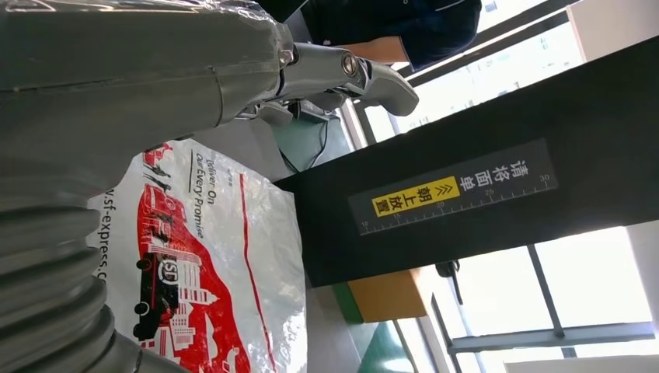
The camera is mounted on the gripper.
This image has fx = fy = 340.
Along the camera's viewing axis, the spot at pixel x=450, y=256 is 343 millimeters out.
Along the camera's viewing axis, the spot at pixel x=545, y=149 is 295 millimeters out.
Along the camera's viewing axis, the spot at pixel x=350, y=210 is 378 millimeters out.
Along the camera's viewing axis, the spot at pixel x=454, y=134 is 319 millimeters out.
